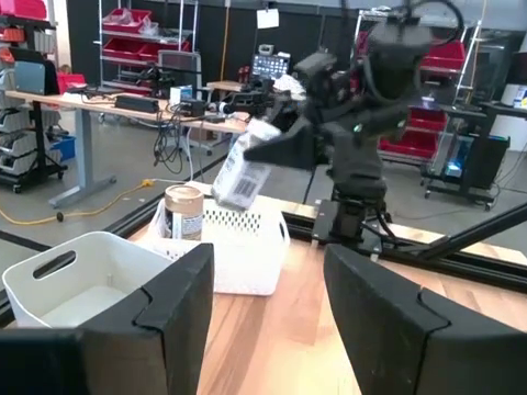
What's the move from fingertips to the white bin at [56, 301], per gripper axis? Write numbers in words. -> Twenty-three centimetres left / twenty-one centimetres down / twenty-seven centimetres forward.
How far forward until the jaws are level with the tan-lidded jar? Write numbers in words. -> Thirty-nine centimetres.
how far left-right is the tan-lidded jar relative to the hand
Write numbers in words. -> Nine centimetres left.
